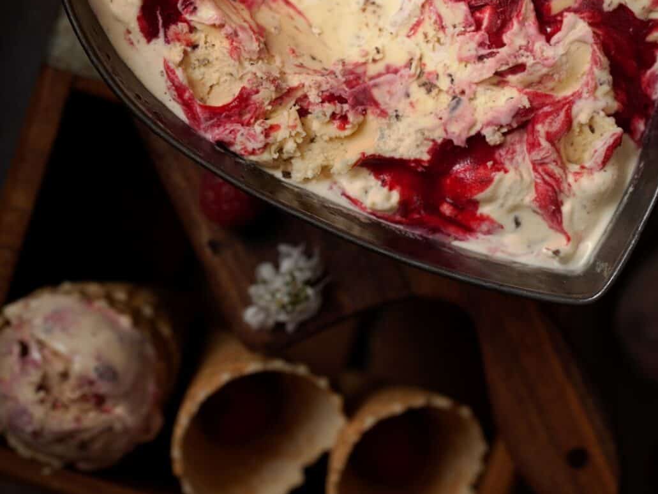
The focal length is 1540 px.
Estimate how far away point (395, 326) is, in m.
0.550
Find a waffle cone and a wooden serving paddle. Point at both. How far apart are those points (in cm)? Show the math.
Waffle cone: pixel (265, 452), depth ≈ 51.1 cm
Wooden serving paddle: pixel (503, 328), depth ≈ 49.7 cm
Difference in the image plane ≈ 8.8 cm
Depth difference = 51.1 - 49.7 = 1.4 cm
Total distance = √(difference in the image plane² + depth difference²) = √(8.8² + 1.4²) = 8.9 cm
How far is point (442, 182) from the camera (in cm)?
45.8
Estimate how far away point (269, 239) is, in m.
0.494
